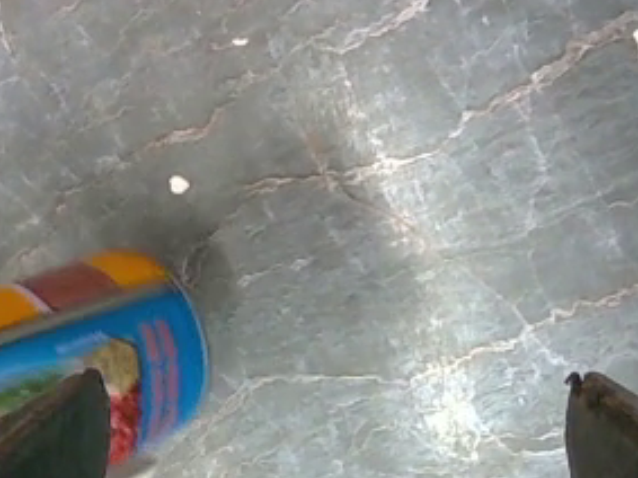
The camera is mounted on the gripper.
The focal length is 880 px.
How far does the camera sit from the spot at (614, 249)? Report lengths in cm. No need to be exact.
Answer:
~26 cm
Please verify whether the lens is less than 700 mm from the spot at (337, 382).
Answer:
yes
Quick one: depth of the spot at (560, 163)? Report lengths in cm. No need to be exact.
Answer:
~26 cm
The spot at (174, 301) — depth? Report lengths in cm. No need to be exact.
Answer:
~31 cm
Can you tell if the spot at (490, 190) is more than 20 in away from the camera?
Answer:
no
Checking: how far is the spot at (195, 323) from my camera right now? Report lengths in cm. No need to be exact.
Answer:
~31 cm
